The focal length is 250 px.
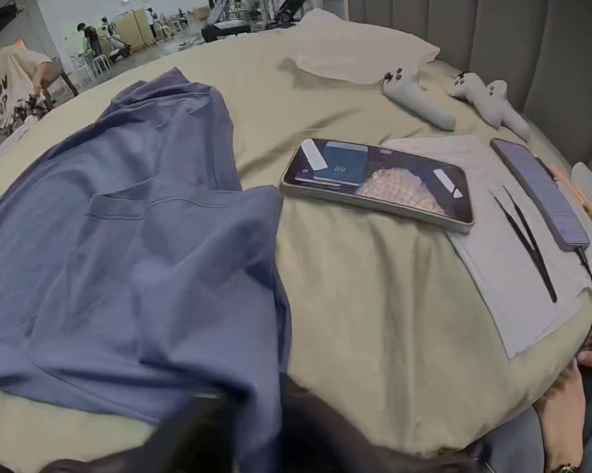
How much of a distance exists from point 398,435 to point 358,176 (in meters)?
0.170

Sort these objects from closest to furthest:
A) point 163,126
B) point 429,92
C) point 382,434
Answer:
point 382,434 → point 163,126 → point 429,92

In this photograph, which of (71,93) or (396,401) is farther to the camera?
(71,93)

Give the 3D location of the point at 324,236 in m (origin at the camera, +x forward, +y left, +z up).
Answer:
(0.163, -0.018, 0.000)

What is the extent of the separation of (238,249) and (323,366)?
74 mm

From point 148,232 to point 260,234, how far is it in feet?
0.262

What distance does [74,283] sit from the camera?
0.445 feet

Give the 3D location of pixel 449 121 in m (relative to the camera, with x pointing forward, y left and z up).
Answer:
(0.252, -0.186, 0.140)

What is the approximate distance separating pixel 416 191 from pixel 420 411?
0.146m

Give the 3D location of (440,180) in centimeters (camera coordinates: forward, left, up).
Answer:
(18.4, -11.8, 4.7)

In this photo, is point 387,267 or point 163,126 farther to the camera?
point 163,126

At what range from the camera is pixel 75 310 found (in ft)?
0.409

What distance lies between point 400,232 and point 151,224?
166 mm

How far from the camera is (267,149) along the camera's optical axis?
0.739 feet

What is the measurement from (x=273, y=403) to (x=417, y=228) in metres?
0.141

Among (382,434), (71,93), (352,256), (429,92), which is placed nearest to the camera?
(382,434)

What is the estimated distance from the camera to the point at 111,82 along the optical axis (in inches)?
23.47

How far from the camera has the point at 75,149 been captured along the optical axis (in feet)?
0.958

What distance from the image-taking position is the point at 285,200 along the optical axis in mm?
184

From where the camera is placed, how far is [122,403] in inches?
3.64

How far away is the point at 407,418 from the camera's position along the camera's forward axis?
95 mm

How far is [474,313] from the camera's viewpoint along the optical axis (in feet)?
0.410

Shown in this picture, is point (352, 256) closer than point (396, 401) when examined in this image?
No
